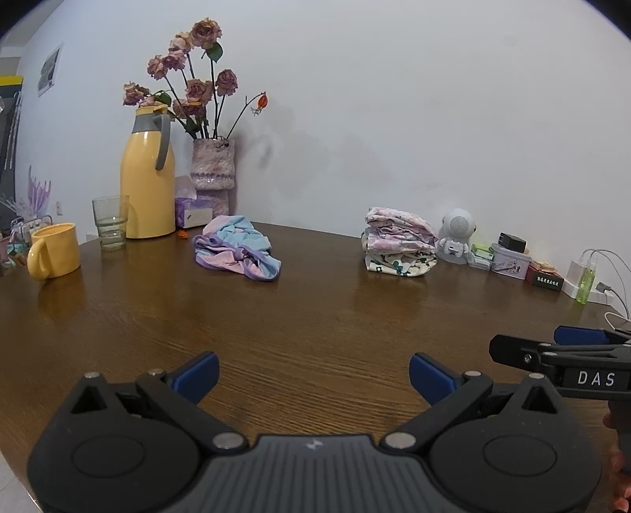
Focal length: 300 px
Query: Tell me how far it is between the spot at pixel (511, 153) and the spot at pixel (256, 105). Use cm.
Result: 67.3
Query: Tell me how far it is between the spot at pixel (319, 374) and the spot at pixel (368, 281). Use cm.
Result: 25.8
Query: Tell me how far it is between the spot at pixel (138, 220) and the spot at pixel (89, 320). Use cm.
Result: 36.9
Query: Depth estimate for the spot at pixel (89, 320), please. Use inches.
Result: 10.7
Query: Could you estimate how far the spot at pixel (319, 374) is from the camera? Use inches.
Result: 10.0
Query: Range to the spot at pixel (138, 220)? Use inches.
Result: 22.1
